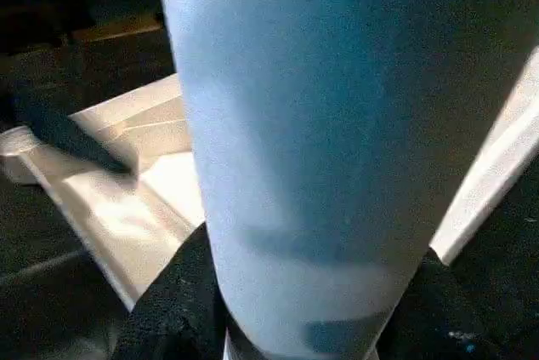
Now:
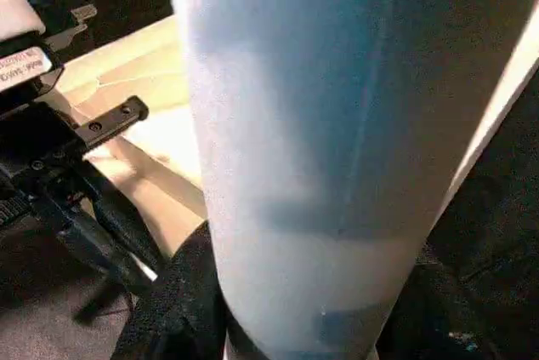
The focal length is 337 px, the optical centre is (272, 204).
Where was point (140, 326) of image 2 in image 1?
on the gripper
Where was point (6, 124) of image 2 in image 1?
out of view
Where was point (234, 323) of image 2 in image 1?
on the gripper
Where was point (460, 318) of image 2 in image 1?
on the gripper
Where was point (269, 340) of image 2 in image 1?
moved
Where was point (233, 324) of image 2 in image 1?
on the gripper
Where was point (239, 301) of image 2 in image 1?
on the gripper
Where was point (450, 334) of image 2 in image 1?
on the gripper
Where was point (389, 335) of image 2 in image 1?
on the gripper
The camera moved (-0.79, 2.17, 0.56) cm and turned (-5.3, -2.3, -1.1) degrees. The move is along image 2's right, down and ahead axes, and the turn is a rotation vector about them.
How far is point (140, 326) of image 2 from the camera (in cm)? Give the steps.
In image 1: it moves with the camera, so can't triangulate
Estimated depth ≈ 6.2 cm
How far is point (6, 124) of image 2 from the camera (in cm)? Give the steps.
In image 1: out of view, so can't triangulate
Estimated depth ≈ 16.5 cm
